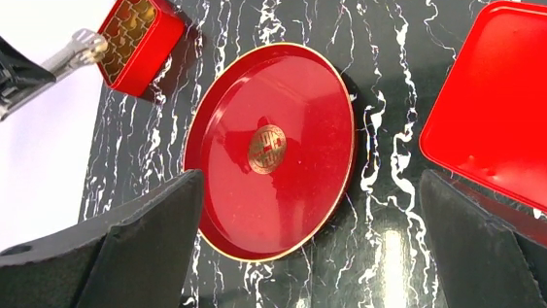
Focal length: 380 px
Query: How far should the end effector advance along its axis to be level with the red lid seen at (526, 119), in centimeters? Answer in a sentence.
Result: Projected onto the approach axis, the distance from the fingertips to the red lid seen at (526, 119) comes to 16.1 cm.
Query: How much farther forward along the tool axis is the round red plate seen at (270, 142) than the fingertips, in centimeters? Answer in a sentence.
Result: The remaining forward travel before the fingers are even with the round red plate seen at (270, 142) is 25.1 cm.
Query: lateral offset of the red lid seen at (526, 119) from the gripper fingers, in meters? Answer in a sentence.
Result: The arm's lateral step to align the jaws with the red lid seen at (526, 119) is 0.207 m to the right.
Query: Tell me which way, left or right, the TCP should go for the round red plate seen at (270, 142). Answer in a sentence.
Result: With the gripper as reference, the round red plate seen at (270, 142) sits to the left.
